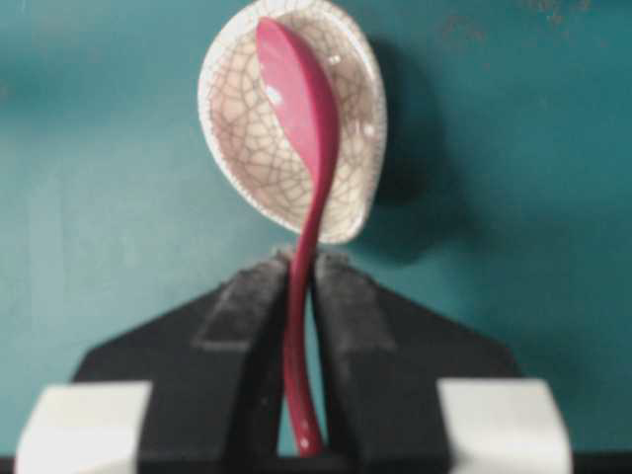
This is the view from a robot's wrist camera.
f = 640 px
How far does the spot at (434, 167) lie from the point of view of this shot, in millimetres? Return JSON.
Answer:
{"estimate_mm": 204}
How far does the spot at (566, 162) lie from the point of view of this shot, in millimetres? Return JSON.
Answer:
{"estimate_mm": 191}
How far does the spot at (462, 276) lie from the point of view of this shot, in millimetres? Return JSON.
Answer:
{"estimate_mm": 195}
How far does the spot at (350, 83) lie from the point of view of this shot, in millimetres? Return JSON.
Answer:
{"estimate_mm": 201}
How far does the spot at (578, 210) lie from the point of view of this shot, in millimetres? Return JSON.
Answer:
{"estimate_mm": 187}
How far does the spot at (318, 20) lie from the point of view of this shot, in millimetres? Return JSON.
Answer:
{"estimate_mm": 200}
